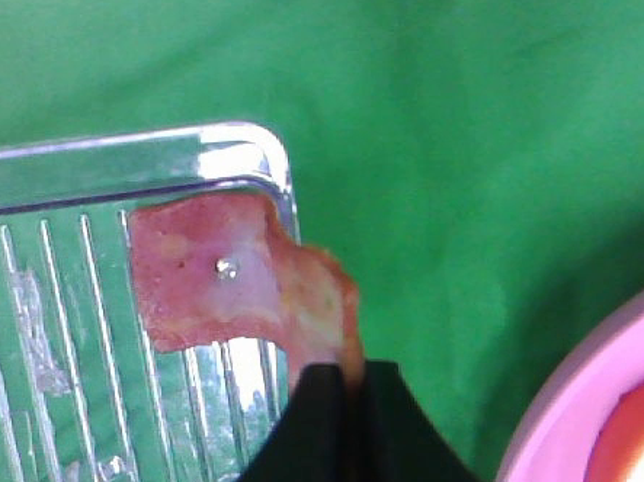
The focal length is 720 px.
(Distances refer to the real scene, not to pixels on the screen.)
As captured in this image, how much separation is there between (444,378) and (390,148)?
0.229 ft

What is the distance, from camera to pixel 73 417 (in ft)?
0.709

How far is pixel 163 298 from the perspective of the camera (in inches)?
8.10

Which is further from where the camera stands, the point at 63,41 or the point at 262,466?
the point at 63,41

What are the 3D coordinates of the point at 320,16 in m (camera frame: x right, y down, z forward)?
(0.000, -0.061, 0.192)

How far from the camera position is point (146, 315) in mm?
208

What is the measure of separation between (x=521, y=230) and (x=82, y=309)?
12.8 centimetres

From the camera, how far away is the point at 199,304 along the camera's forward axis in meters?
0.206

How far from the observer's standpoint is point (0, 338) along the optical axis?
0.212 m

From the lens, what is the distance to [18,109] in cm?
19.8

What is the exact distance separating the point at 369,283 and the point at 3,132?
0.359 ft

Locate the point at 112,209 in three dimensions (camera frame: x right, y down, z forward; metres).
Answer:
(-0.059, -0.009, 0.203)

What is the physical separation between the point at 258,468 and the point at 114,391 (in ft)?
0.460

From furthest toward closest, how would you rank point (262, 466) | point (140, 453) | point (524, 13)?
point (140, 453) > point (524, 13) > point (262, 466)

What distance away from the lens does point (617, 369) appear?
0.201 metres

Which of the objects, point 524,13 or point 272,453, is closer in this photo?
point 272,453

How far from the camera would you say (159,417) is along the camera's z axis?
21.6 cm

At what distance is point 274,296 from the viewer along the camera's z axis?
204 mm

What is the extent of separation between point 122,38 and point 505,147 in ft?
0.356

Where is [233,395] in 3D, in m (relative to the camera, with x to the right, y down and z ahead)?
(-0.026, 0.046, 0.214)

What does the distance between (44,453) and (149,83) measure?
11.4 cm

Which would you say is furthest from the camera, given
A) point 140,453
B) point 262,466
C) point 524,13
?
point 140,453
